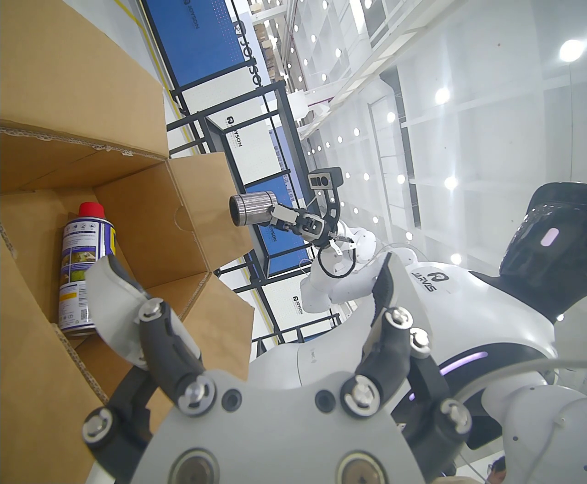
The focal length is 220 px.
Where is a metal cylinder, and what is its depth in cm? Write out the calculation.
Pixel: (249, 209)
Opposite edges: (229, 211), (273, 205)
Size in pixels = √((273 - 229)² + (211 - 205)²) = 44 px
Actual size ≈ 7.5 cm
Depth = focal length × actual size / size in pixels = 220 × 7.5 / 44 = 37.5 cm
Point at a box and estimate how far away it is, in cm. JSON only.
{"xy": [82, 118], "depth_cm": 20.2}
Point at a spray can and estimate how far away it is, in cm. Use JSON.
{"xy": [88, 237], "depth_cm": 29.2}
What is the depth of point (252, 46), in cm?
258.1
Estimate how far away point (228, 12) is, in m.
2.412
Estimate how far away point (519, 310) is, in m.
0.335
